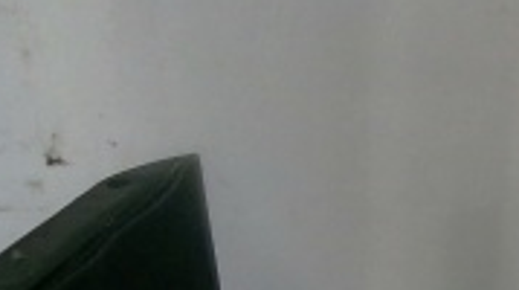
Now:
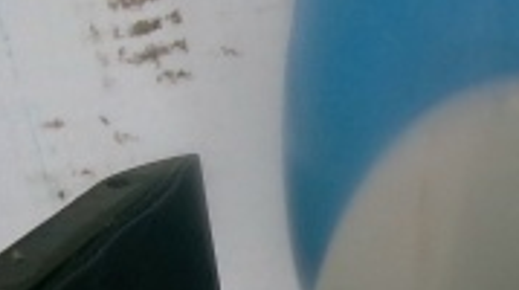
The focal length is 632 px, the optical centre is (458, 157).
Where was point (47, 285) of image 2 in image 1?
on the gripper
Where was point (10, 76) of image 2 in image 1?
out of view
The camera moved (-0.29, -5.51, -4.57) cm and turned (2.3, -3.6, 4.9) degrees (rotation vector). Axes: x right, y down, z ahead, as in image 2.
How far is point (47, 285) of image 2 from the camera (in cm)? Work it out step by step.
Match in image 1: it moves with the camera, so can't triangulate
Depth ≈ 6.1 cm
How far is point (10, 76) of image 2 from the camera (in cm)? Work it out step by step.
Match in image 1: out of view, so can't triangulate
Depth ≈ 26.3 cm
